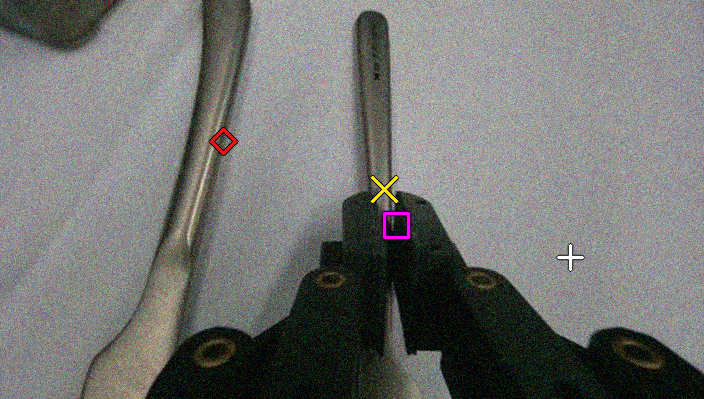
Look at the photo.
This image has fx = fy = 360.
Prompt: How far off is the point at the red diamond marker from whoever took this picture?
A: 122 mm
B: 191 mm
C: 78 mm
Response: A

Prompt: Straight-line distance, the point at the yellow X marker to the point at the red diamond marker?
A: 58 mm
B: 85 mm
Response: A

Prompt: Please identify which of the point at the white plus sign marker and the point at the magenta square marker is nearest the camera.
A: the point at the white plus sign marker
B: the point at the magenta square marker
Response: B

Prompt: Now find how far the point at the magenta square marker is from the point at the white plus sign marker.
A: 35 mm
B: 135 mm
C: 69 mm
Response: C

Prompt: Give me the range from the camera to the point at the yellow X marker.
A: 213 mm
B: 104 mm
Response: B

